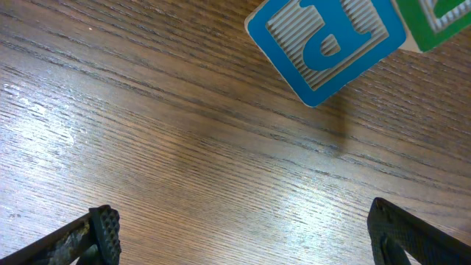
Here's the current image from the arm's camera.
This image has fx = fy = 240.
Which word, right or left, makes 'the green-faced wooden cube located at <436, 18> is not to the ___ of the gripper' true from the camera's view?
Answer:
left
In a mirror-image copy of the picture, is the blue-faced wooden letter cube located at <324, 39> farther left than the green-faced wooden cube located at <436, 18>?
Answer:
no
